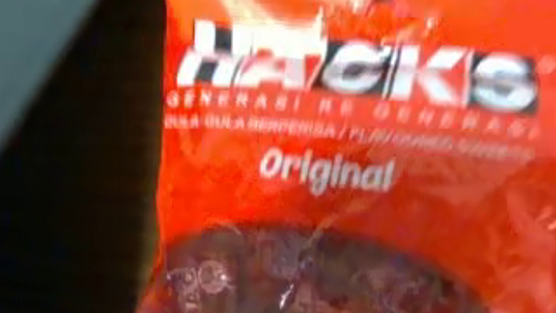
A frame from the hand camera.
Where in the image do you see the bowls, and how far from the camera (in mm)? not in frame
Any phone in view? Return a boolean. false
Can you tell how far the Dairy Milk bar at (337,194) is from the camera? no Dairy Milk bar in this image
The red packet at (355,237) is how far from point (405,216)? about 11 mm
